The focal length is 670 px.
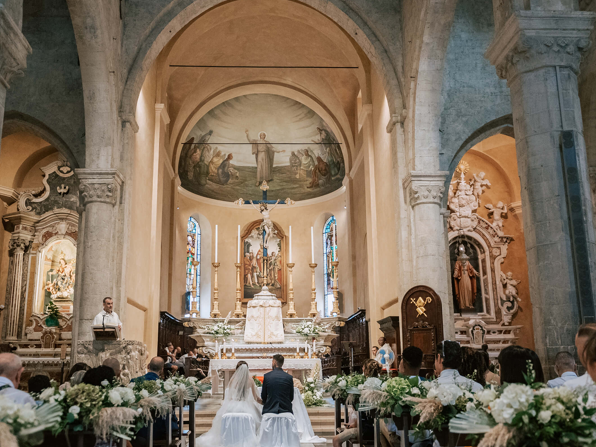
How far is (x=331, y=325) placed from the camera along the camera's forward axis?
22.6 meters

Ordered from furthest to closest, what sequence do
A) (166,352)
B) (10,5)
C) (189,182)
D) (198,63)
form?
(189,182) → (198,63) → (166,352) → (10,5)

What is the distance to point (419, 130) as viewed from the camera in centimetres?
1270

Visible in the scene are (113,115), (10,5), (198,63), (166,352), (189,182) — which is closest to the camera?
(10,5)

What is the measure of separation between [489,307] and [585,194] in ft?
41.6

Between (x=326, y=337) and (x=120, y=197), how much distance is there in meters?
10.7

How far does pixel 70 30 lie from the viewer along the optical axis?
47.0 ft

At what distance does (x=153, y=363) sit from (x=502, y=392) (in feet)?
15.4

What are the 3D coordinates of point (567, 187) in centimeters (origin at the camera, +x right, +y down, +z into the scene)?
(275, -37, 702)

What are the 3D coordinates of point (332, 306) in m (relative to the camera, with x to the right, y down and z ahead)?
(1.24, 3.04, 24.84)

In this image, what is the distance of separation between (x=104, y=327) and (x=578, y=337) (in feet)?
23.2

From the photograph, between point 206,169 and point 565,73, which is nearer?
point 565,73

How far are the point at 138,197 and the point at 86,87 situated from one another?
3.28 meters

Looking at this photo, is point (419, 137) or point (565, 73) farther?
point (419, 137)

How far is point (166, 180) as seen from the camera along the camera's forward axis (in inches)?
812

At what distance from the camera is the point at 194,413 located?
27.4 ft

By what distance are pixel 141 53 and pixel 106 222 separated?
3576 millimetres

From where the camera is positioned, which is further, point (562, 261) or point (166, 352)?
point (166, 352)

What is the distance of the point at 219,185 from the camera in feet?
85.0

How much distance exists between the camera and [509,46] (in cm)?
745

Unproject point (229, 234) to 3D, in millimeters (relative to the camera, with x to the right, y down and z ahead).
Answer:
(-2674, 426, 26062)

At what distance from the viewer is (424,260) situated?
40.9 ft

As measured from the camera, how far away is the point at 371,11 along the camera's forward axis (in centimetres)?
1402
